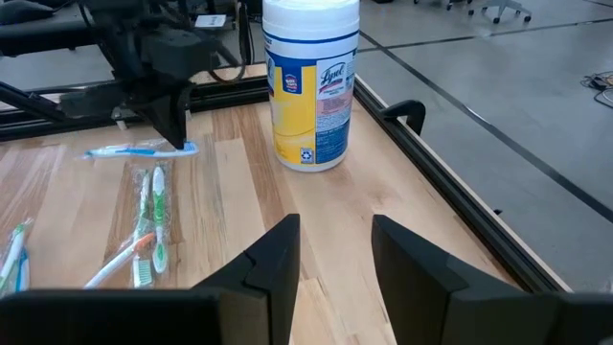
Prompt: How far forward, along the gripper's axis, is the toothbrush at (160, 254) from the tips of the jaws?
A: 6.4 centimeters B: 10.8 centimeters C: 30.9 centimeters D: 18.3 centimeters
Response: D: 18.3 centimeters

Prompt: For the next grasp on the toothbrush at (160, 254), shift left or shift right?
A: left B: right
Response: A: left

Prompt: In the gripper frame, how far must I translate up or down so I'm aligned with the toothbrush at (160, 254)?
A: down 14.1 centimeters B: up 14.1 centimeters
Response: A: down 14.1 centimeters

